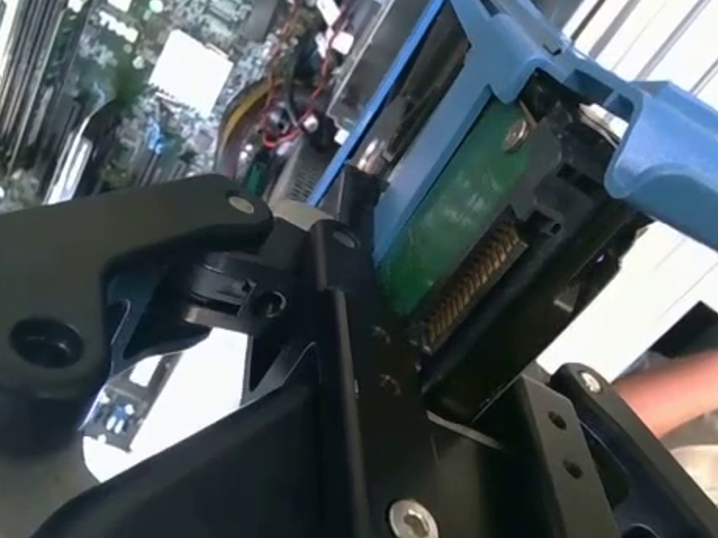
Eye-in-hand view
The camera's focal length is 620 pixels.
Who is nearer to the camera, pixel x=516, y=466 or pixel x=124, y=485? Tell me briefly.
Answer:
pixel x=124, y=485
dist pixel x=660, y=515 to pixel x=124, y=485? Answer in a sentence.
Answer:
They're about 8cm apart.
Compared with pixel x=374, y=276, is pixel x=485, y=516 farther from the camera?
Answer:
no
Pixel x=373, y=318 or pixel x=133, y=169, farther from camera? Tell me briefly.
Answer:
Pixel x=133, y=169, by depth.
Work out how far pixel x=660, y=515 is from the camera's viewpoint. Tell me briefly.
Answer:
Close to 10cm.
